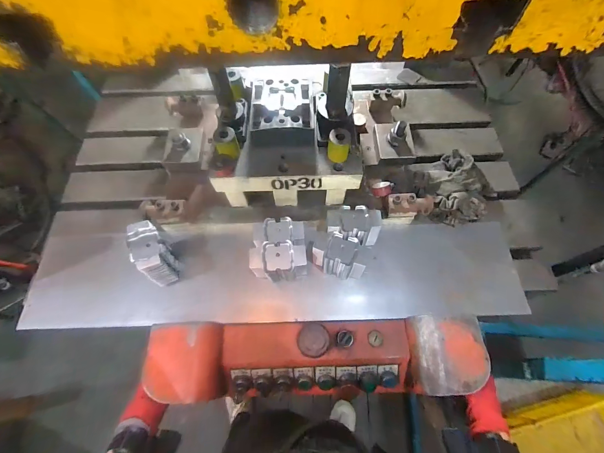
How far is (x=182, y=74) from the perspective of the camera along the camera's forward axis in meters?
0.901

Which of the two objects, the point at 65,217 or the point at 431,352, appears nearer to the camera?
the point at 431,352

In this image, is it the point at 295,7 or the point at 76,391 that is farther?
the point at 76,391

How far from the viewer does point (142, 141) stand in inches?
28.75

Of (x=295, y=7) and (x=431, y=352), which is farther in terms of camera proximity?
(x=431, y=352)

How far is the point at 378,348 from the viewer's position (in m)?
0.545

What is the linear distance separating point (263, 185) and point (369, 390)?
1.419ft

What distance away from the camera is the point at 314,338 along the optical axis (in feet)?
1.723

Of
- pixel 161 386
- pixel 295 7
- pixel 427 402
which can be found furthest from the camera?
pixel 427 402

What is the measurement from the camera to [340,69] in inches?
19.57

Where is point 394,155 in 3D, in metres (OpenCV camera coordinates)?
(0.205, -0.157, 0.638)

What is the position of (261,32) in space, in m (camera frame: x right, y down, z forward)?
(-0.027, -0.129, 0.190)

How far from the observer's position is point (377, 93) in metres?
0.723

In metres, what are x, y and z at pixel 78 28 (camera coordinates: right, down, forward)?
(-0.147, -0.130, 0.188)

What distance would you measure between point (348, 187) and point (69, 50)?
0.452 m

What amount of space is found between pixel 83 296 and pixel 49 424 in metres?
1.354

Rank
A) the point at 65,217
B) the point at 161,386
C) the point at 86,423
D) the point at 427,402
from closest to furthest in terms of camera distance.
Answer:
the point at 161,386, the point at 65,217, the point at 427,402, the point at 86,423

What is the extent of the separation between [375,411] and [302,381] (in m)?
0.838

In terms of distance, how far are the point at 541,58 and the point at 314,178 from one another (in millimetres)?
2479

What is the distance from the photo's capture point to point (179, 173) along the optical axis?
716 millimetres

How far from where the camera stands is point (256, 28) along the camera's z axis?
0.618 feet

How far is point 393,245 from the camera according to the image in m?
0.633

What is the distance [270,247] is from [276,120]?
0.768ft
